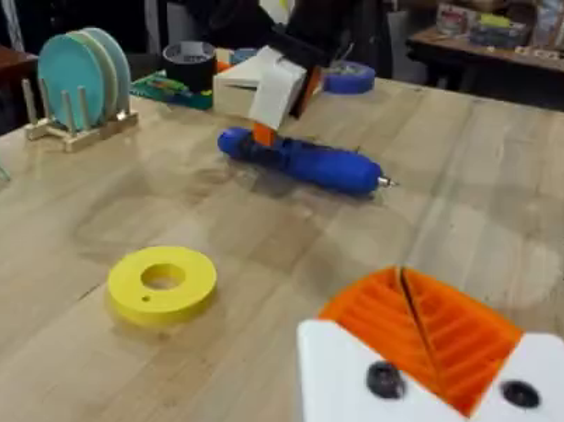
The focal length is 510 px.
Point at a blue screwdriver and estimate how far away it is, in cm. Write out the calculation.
Pixel: (337, 168)
Endpoints: (218, 139), (396, 184)
Apparent span = sqrt((396 - 218)^2 + (184 - 139)^2) = 184 px
Actual span: about 22.4 cm
Depth = focal length * actual span / apparent span = 510 * 22.4 / 184 = 62.1 cm
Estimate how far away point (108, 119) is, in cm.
68.1
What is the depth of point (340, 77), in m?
0.860
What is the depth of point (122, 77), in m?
0.660
